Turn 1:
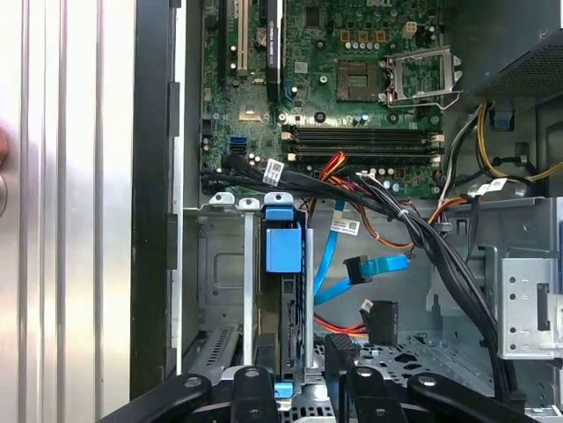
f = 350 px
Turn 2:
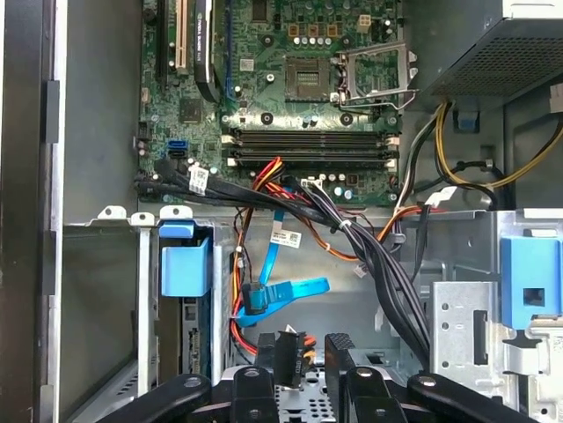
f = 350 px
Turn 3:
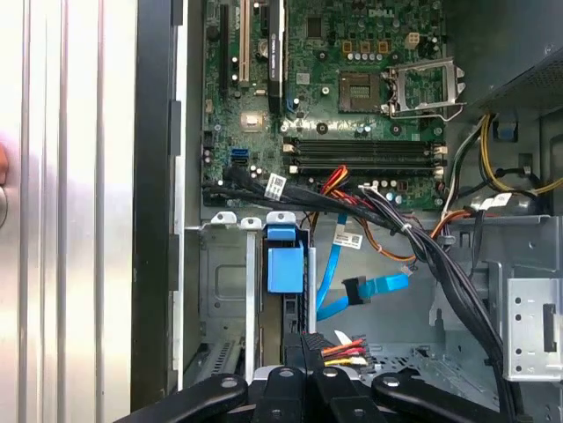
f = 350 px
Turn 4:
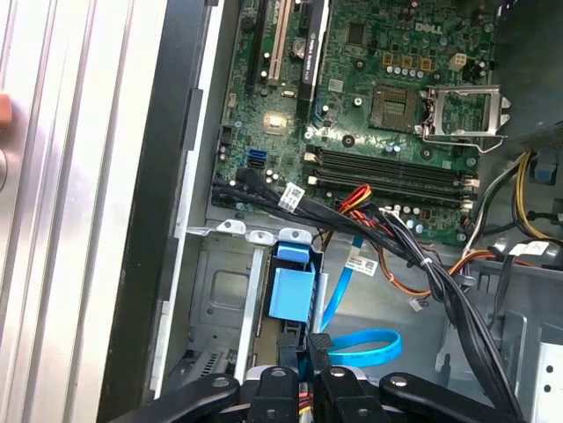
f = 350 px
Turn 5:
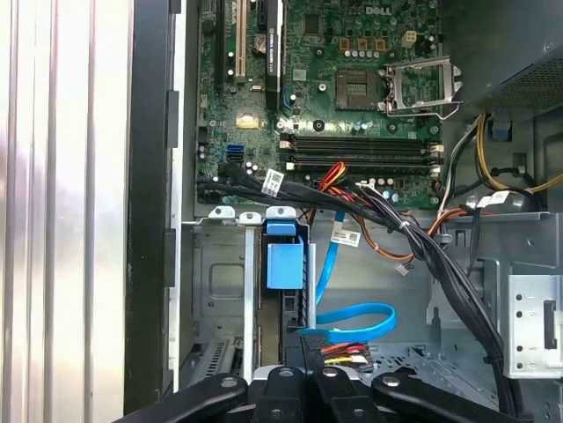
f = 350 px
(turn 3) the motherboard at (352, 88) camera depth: 35.4 cm
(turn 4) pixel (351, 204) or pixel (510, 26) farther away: pixel (510, 26)
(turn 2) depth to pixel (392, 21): 33.1 cm
